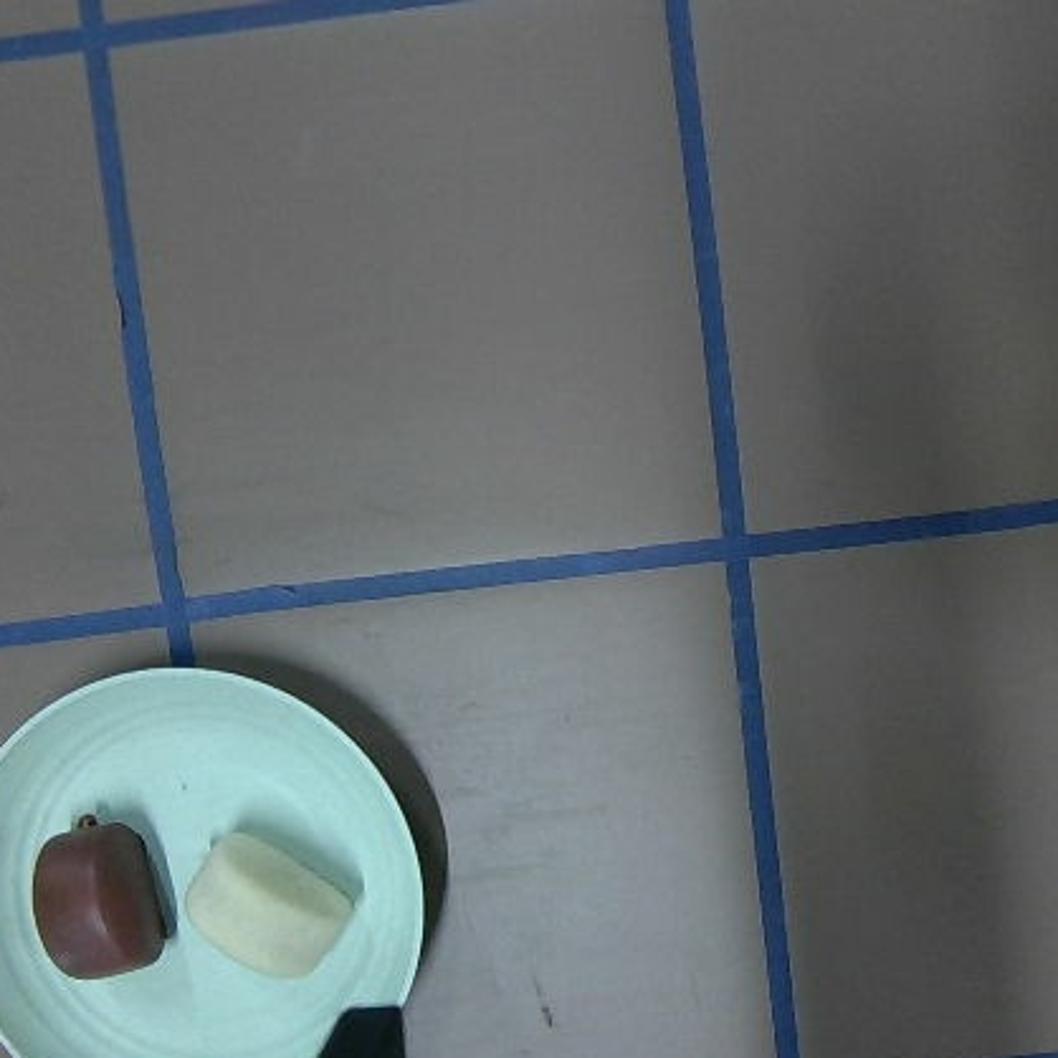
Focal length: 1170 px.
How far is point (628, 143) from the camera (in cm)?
48.4
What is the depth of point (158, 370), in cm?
49.5
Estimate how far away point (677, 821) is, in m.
0.507
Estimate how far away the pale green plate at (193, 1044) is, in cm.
50.6
